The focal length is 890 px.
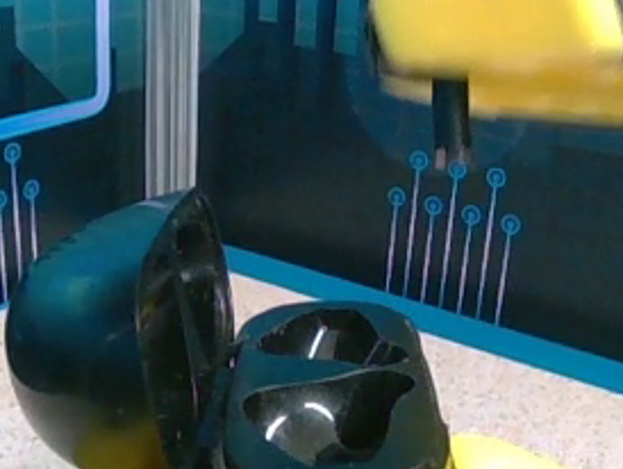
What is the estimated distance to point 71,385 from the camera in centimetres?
7.3

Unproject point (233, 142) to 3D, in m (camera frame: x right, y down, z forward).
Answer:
(-0.080, -0.095, 0.901)

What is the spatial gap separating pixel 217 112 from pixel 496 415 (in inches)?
16.65

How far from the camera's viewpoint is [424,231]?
2.679 ft

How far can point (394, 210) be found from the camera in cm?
82.7

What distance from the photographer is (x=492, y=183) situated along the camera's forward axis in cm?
76.7

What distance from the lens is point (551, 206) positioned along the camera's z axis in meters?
0.745

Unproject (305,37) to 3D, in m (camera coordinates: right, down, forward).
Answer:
(-0.005, -0.185, 0.820)

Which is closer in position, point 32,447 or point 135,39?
point 32,447

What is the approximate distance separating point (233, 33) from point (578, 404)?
1.531 ft

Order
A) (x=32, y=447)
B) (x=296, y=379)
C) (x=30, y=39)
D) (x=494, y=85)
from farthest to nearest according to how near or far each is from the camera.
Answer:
(x=30, y=39)
(x=32, y=447)
(x=494, y=85)
(x=296, y=379)

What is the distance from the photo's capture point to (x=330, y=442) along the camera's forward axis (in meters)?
0.083

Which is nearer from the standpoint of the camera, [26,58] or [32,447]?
[32,447]

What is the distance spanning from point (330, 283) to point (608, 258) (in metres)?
0.263

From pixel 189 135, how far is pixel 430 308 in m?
0.302

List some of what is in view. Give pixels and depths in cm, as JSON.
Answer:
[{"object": "open black charging case", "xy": [324, 420], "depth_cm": 8.4}]

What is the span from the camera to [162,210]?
8.7cm

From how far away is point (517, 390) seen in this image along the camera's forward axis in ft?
2.265
